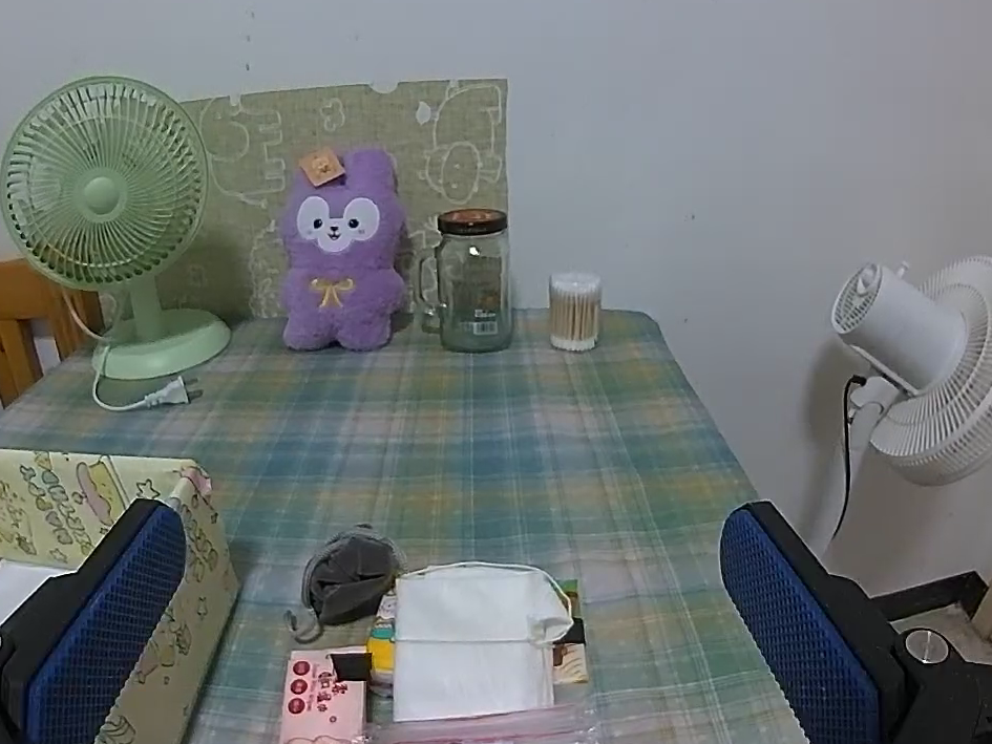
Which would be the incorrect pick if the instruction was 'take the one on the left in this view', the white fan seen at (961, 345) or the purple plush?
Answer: the white fan
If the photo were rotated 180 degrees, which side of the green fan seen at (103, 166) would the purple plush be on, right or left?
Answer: left
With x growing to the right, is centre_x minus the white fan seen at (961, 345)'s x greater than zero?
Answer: no
